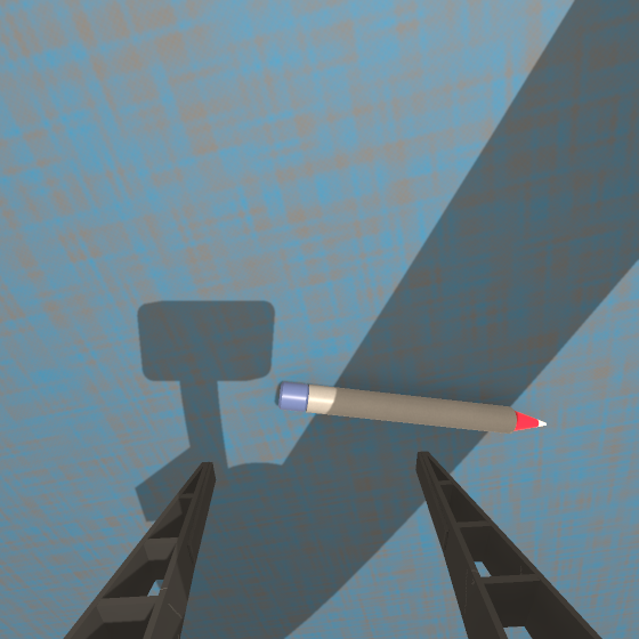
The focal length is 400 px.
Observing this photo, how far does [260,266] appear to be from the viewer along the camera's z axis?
148 millimetres

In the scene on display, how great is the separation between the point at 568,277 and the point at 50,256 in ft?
0.629

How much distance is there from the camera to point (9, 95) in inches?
4.79

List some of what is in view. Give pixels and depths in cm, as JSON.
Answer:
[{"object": "marker", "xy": [403, 409], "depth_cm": 16.7}]

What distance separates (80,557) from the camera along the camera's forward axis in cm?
22.9

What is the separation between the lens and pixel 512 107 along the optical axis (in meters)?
0.125

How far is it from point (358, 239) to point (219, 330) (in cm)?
6.6

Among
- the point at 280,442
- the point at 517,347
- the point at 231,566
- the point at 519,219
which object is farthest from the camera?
the point at 231,566

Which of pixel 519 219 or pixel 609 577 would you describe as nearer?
pixel 519 219

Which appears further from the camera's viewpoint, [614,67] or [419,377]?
[419,377]

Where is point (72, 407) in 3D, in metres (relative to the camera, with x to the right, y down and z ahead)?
(-0.110, 0.039, 0.178)

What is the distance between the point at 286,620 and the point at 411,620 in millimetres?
82

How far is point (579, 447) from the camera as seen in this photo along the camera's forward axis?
193mm

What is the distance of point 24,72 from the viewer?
119 millimetres

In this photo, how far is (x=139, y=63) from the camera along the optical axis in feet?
0.388

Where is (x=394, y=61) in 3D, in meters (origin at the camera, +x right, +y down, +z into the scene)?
(0.022, -0.076, 0.119)

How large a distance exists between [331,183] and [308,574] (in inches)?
8.80

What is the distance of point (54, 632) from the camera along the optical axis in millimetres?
266
